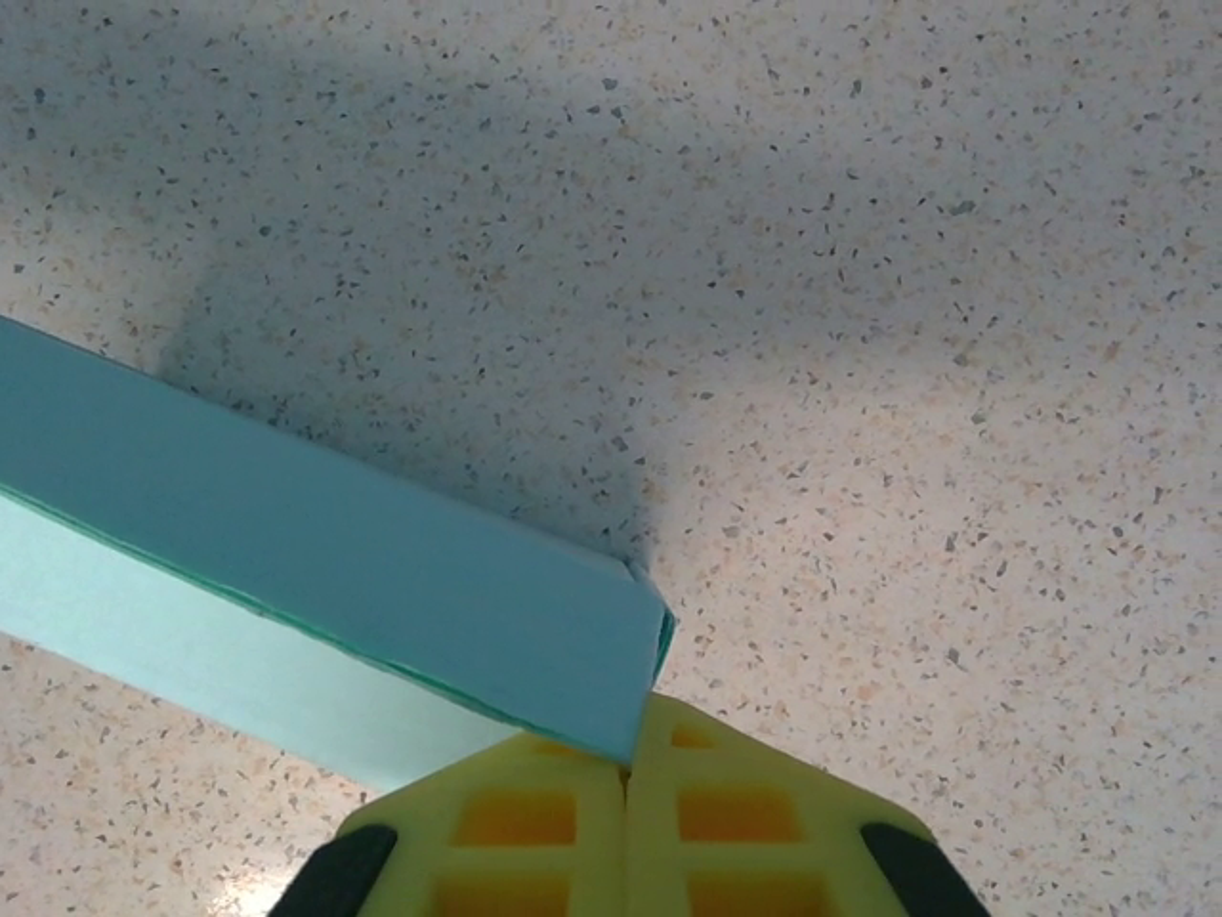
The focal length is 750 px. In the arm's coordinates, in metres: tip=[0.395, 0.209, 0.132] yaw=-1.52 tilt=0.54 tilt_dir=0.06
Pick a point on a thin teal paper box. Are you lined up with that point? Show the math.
Thin teal paper box: at (333, 610)
Where the gripper would land: (626, 620)
Gap right in the image ~ -0.035 m
Gap up in the image ~ 0.018 m
Image right, in the arm's axes = (cos(yaw), sin(yaw)) = (cos(-1.52), sin(-1.52)) = (0.051, -0.999)
Image up, in the arm's axes = (-sin(yaw), cos(yaw)) = (0.999, 0.051)
Move = gap right * image right + gap up * image up = -0.035 * (0.051, -0.999) + 0.018 * (0.999, 0.051) = (0.016, 0.036) m
Target = tip + move = (0.395, 0.209) + (0.016, 0.036) = (0.411, 0.245) m
Distance to move = sqrt(0.016**2 + 0.036**2) = 0.039 m
Lined up (within 0.02 m)? 0.039 >= 0.02, so no
